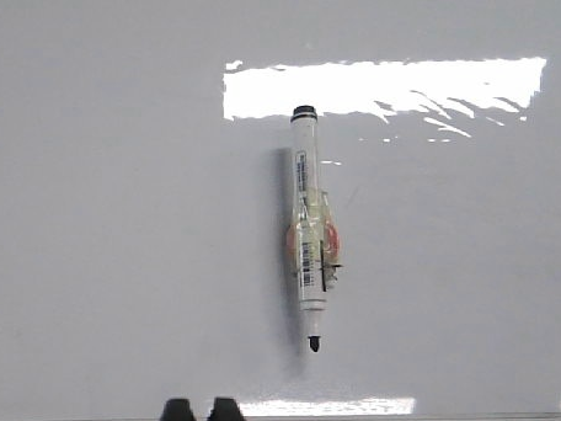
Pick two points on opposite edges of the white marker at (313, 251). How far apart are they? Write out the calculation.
Physical span ~ 13.3 cm
Edge pixels: (313, 108), (313, 351)
Span in the image = 351 - 108 = 243 px
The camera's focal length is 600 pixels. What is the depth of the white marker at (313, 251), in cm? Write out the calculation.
Depth = focal length * physical span / span in the image = 600 * 13.3 / 243 = 32.8 cm
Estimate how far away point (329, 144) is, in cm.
36.0
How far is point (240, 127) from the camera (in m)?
0.36
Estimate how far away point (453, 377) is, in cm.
32.9
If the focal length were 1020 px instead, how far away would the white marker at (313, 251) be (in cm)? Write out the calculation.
Depth = focal length * physical span / span in the image = 1020 * 13.3 / 243 = 55.8 cm
